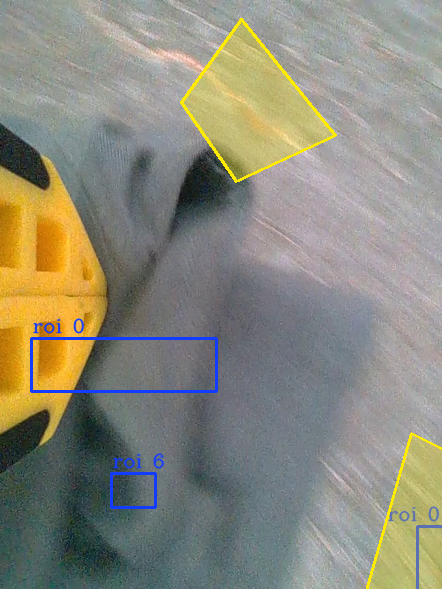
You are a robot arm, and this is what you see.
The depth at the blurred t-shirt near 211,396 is 5.0 inches.
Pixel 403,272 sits 5.9 inches from the camera.
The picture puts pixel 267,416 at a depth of 5.0 inches.
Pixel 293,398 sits 5.1 inches from the camera.
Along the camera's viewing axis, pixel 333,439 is 4.9 inches out.
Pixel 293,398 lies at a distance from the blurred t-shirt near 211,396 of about 1.2 inches.
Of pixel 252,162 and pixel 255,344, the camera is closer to pixel 255,344.
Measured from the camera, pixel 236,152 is 6.4 inches away.
